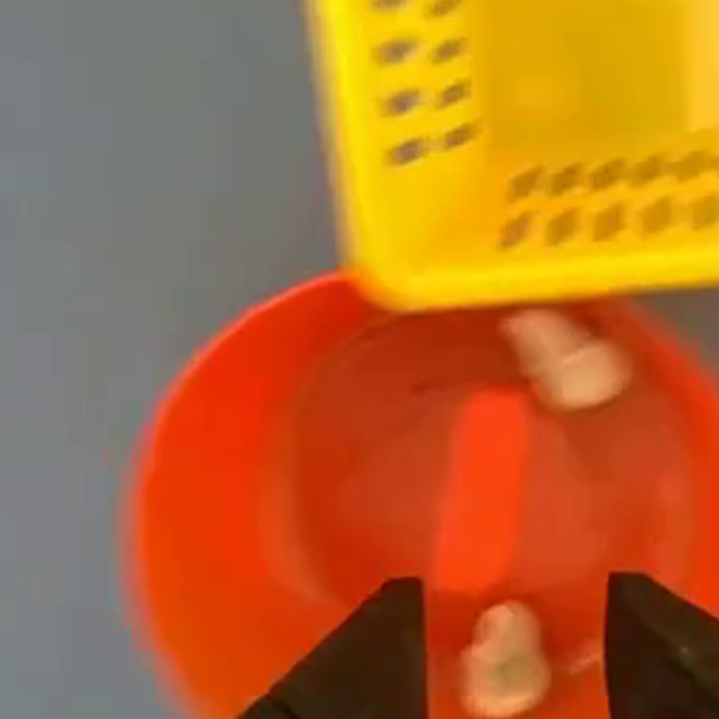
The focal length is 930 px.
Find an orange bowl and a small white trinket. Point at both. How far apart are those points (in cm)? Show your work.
Orange bowl: pixel (458, 552), depth ≈ 20.6 cm
Small white trinket: pixel (504, 660), depth ≈ 20.3 cm
Difference across the image ≈ 2.5 cm
Depth difference = 20.6 - 20.3 = 0.3 cm
Distance = √(difference across the image² + depth difference²) = √(2.5² + 0.3²) = 2.5 cm
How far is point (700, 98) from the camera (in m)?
0.161
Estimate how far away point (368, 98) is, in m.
0.124
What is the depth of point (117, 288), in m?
0.199
